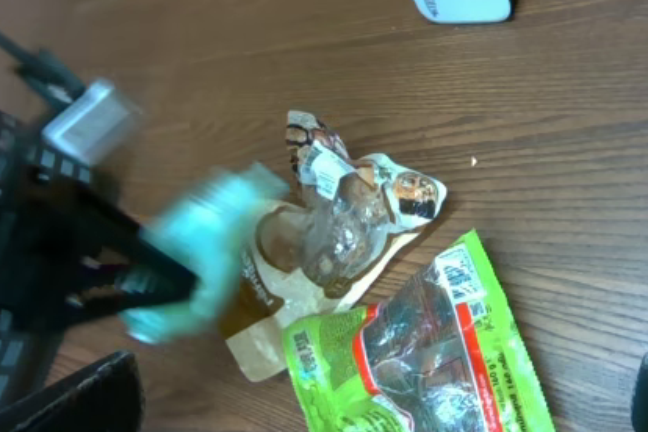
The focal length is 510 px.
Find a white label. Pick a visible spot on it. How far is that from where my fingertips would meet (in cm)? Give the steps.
Where the fingertips would meet: pixel (383, 380), depth ≈ 9.5 cm
White label: pixel (454, 263), depth ≈ 34.9 cm
Ahead = object depth - fingertip depth = 34.9 - 9.5 = 25.4 cm
Right of the fingertips ≈ 4.8 cm
Down from the fingertips ≈ 1.3 cm
Straight-line distance = sqrt(ahead^2 + right^2 + down^2) = sqrt(25.4^2 + 4.8^2 + 1.3^2) = 25.9 cm
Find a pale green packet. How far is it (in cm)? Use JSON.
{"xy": [415, 382], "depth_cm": 32.7}
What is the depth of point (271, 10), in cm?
62.4
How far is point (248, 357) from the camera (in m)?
0.410
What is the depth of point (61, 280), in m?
0.247
